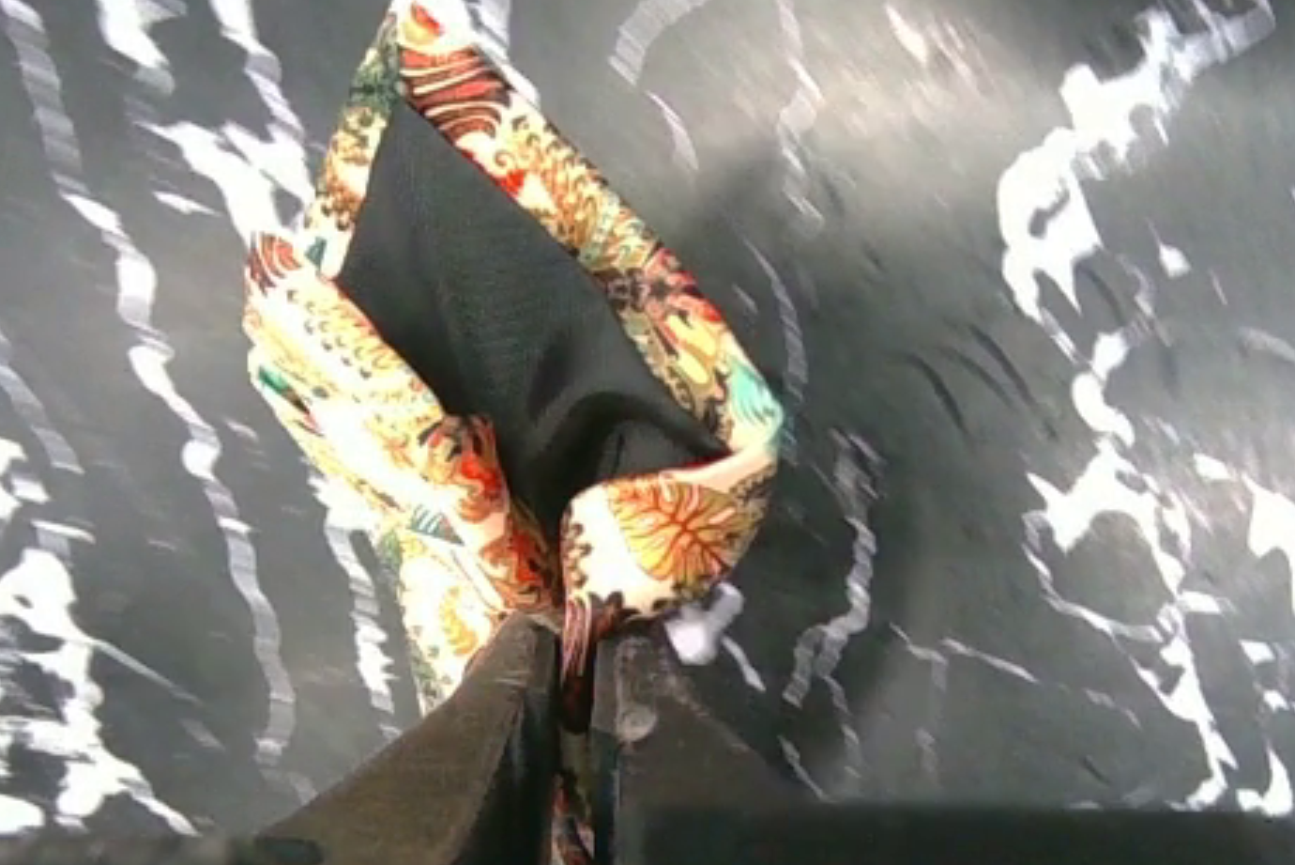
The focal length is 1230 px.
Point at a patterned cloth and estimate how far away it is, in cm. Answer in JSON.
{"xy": [646, 542], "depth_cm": 12.8}
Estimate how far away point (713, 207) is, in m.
0.233
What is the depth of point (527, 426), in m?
0.137
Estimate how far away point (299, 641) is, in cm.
27.9
